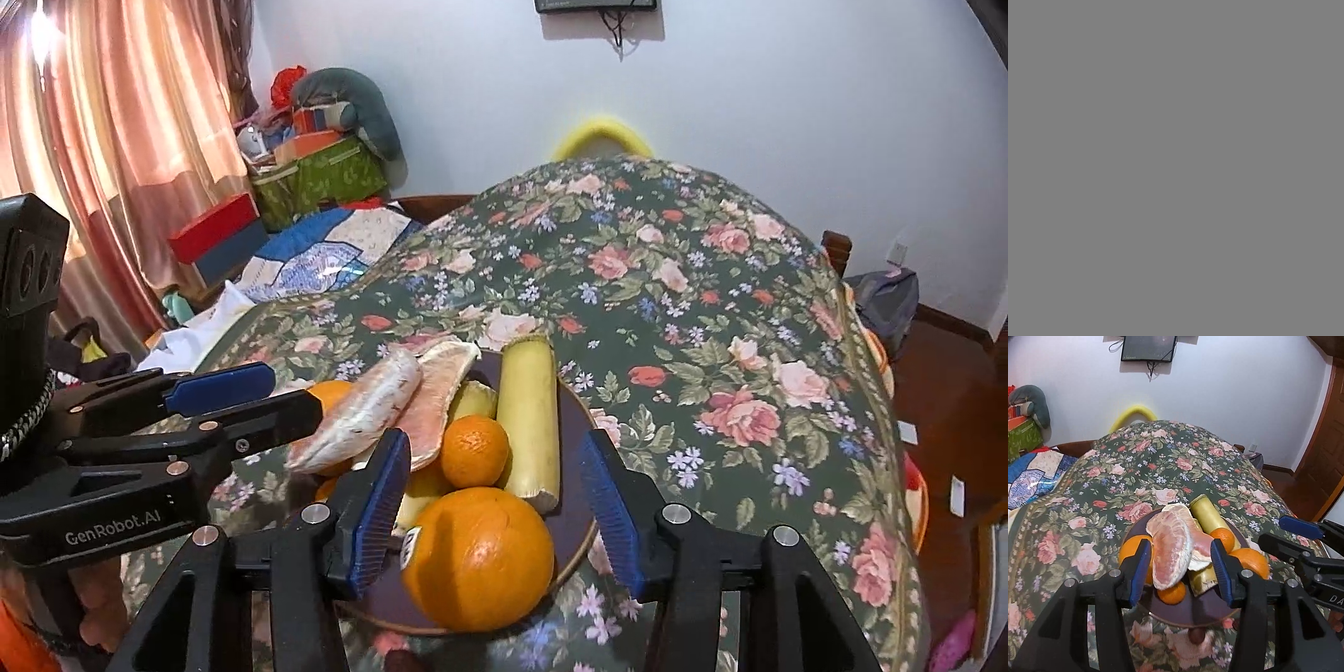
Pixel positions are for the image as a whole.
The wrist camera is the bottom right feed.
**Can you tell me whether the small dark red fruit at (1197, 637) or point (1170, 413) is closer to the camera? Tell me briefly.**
The small dark red fruit at (1197, 637) sits closer.

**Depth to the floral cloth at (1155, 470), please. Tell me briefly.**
15.7 inches from the camera.

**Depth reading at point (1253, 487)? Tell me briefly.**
Roughly 15.9 inches.

